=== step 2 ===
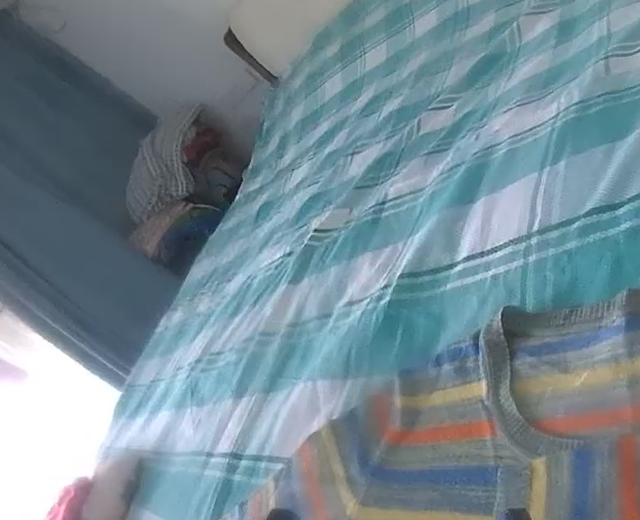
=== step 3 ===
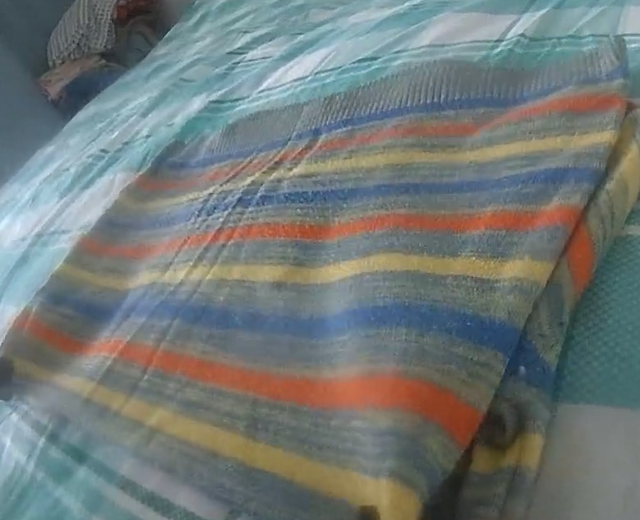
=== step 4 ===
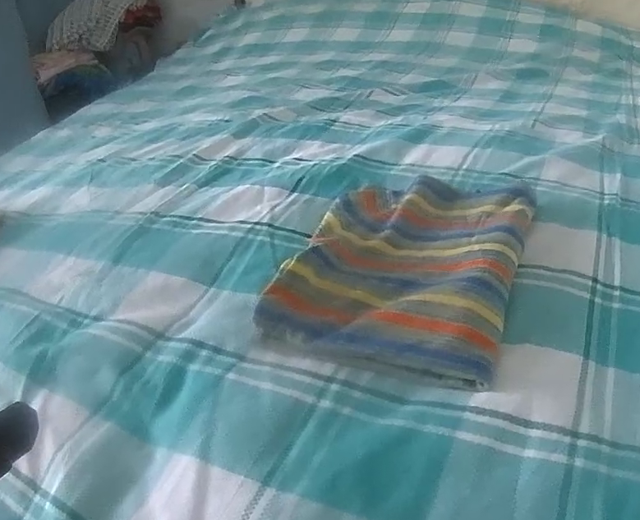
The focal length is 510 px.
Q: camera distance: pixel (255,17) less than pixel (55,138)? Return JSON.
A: {"estimate": false}
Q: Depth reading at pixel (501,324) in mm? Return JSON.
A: {"estimate_mm": 358}
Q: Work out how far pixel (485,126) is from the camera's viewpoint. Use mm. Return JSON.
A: {"estimate_mm": 739}
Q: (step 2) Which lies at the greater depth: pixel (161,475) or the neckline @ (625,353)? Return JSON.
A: {"estimate": "pixel (161,475)"}
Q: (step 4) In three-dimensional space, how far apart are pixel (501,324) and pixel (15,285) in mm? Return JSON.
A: {"estimate_mm": 568}
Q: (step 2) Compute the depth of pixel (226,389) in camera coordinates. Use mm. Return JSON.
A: {"estimate_mm": 658}
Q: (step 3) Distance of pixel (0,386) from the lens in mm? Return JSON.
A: {"estimate_mm": 308}
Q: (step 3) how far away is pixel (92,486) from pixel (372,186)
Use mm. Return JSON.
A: {"estimate_mm": 196}
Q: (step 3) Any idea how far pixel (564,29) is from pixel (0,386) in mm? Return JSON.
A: {"estimate_mm": 471}
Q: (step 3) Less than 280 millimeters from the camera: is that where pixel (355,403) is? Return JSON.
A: {"estimate": true}
